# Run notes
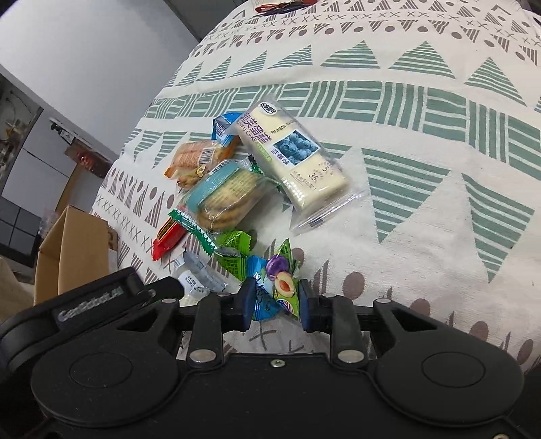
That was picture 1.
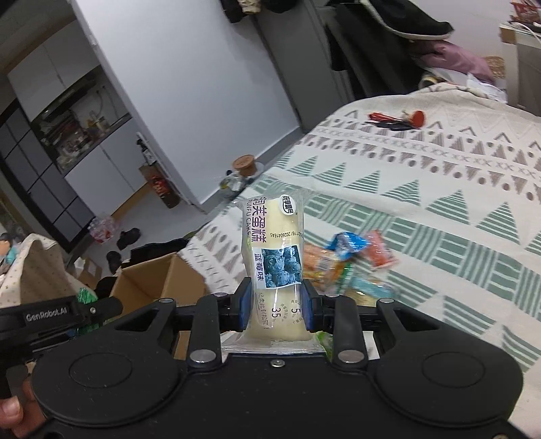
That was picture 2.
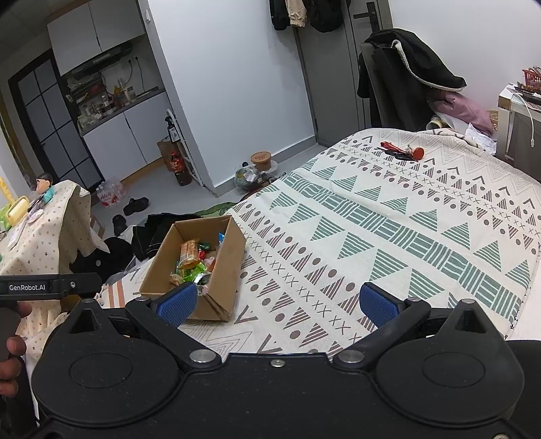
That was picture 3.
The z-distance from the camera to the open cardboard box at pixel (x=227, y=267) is 45 centimeters.
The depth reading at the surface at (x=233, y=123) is 152 centimeters.
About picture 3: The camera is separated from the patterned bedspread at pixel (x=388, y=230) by 49 centimeters.
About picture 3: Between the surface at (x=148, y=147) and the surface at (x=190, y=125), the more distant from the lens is the surface at (x=148, y=147).
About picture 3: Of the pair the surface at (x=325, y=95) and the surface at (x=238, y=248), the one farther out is the surface at (x=325, y=95).
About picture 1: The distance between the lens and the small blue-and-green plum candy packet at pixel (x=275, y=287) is 13 centimeters.
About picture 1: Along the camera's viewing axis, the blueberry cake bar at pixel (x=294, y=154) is 19 centimeters out.
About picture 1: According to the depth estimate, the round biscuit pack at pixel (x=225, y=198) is 18 centimeters from the camera.
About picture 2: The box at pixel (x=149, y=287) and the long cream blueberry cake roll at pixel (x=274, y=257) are 40 centimeters apart.
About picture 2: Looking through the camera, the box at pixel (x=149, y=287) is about 43 centimeters away.
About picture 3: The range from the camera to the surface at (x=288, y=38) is 142 centimeters.
